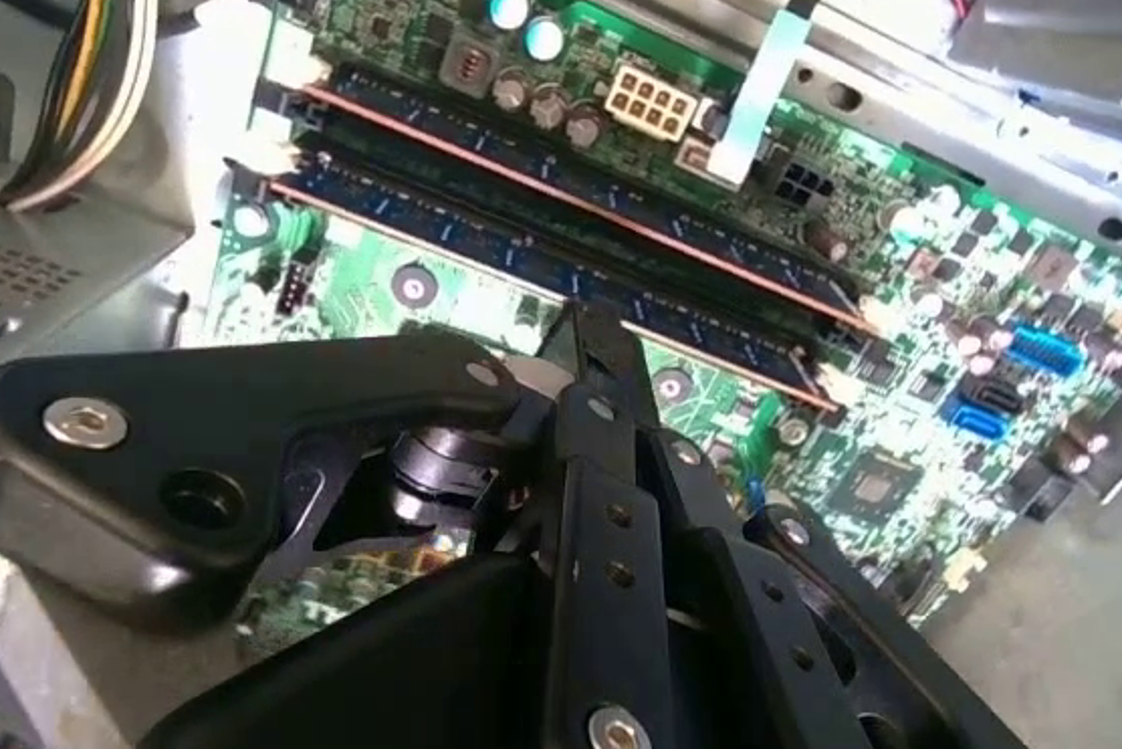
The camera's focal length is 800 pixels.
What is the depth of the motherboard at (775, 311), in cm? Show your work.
Real span ~ 23.9 cm
Opposite edges: (256, 107), (1110, 444)
Apparent span = sqrt((1110 - 256)**2 + (444 - 107)**2) = 918 px
Depth = focal length * real span / apparent span = 800 * 23.9 / 918 = 20.8 cm
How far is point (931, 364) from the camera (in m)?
0.221
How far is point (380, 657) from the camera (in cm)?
6.8
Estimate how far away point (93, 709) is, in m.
0.059
